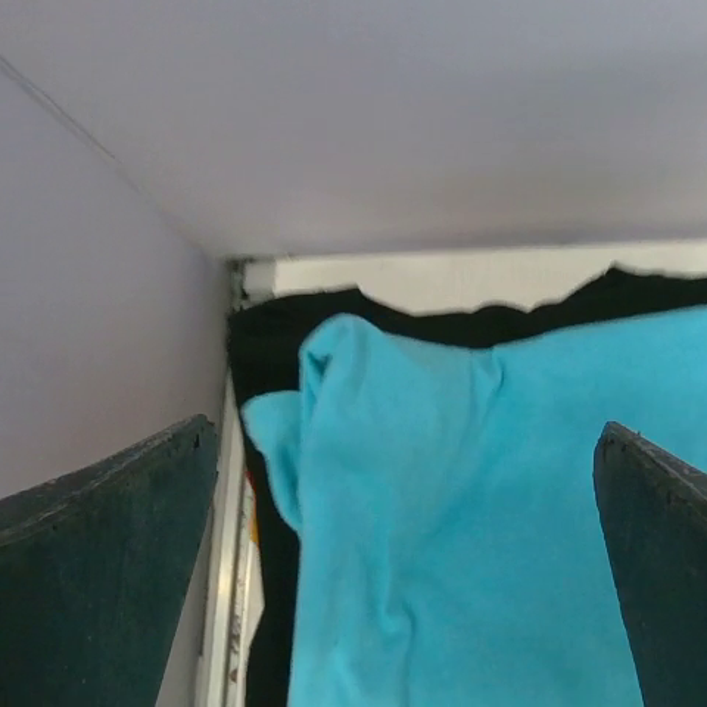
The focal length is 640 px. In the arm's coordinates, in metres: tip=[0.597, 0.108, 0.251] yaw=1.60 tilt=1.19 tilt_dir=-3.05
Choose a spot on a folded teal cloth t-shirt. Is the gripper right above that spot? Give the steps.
Folded teal cloth t-shirt: pixel (516, 503)
Spot straight below the gripper: (464, 488)
Error right in the picture ≈ 0.023 m
Error up in the picture ≈ -0.006 m
Picture right, in the arm's axes = (cos(yaw), sin(yaw)) = (cos(1.60), sin(1.60)) = (-0.029, 1.000)
Picture up, in the arm's axes = (-sin(yaw), cos(yaw)) = (-1.000, -0.029)
Move = error right * picture right + error up * picture up = 0.023 * (-0.029, 1.000) + (-0.006) * (-1.000, -0.029) = (0.005, 0.023) m
Goal = tip + move = (0.597, 0.108) + (0.005, 0.023) = (0.602, 0.131) m
Length of the move = sqrt(0.005^2 + 0.023^2) = 0.024 m
Lined up (within 0.02 m)? 0.024 >= 0.02, so no
